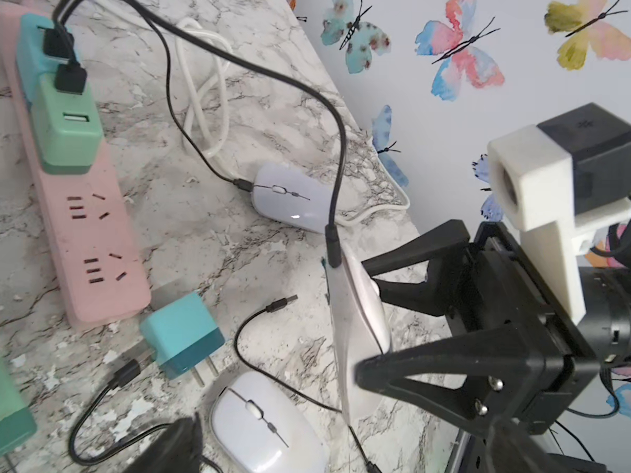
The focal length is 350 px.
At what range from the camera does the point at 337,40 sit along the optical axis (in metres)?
0.66

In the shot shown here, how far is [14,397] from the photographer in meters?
0.19

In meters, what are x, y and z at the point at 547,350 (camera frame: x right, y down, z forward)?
(0.095, 0.044, 0.138)

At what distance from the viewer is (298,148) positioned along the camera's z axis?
47.0 cm

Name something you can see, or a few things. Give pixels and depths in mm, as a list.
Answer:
- mouse (366,313): 168 mm

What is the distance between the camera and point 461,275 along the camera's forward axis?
0.21m

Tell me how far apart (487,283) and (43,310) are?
267 mm

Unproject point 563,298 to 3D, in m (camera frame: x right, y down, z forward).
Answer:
(0.111, 0.026, 0.150)

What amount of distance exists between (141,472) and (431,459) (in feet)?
1.37

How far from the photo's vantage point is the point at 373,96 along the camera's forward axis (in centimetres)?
64.9

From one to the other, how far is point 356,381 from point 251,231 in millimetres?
219

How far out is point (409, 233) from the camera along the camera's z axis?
0.57 m

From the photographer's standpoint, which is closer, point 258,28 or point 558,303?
point 558,303

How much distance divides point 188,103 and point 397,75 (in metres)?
0.39

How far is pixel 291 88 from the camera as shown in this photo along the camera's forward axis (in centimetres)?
51.3

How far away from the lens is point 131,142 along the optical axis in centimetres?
31.7

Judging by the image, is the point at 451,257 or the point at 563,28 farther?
the point at 563,28

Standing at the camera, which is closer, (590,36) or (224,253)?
(224,253)
